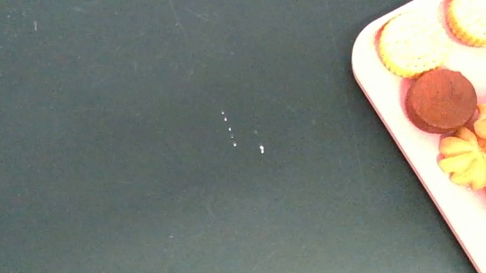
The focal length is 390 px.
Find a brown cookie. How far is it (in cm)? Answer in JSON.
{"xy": [439, 101], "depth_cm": 26.2}
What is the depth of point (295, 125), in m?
0.289
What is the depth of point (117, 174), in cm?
29.7
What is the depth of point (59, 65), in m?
0.318
